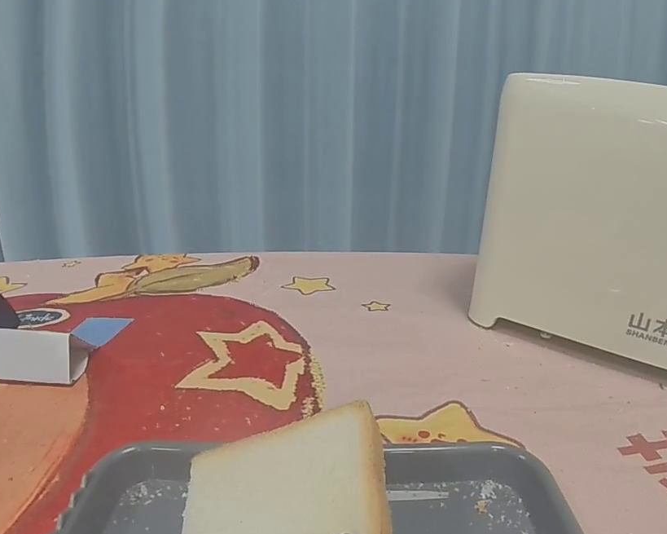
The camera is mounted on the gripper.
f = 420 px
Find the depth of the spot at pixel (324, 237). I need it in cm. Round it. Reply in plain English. The range from the camera to the spot at pixel (324, 237) is 94 cm.
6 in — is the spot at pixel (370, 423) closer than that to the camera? Yes
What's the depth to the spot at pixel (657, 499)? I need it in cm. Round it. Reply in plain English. The spot at pixel (657, 499) is at a depth of 12 cm.
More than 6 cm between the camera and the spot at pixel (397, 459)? Yes
